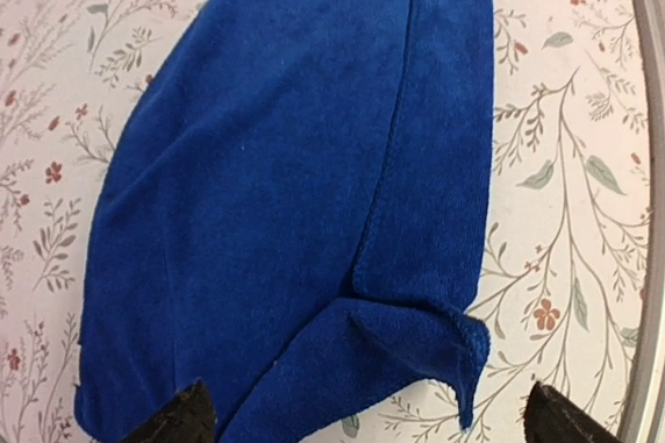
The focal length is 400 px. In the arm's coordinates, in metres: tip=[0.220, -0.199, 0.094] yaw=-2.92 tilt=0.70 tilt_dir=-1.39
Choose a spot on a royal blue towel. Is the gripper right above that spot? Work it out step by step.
Royal blue towel: pixel (285, 251)
Going straight down, the gripper lands at: (364, 366)
Gap right in the image ≈ -0.039 m
Gap up in the image ≈ 0.056 m
Image right, in the arm's axes = (cos(yaw), sin(yaw)) = (cos(-2.92), sin(-2.92)) = (-0.976, -0.220)
Image up, in the arm's axes = (-sin(yaw), cos(yaw)) = (0.220, -0.976)
Move = gap right × image right + gap up × image up = -0.039 × (-0.976, -0.220) + 0.056 × (0.220, -0.976) = (0.050, -0.046) m
Target = tip + move = (0.220, -0.199) + (0.050, -0.046) = (0.270, -0.245) m
Length of the move = √(0.050² + (-0.046)²) = 0.068 m
Lined up (within 0.02 m)? 0.068 ≥ 0.02, so no
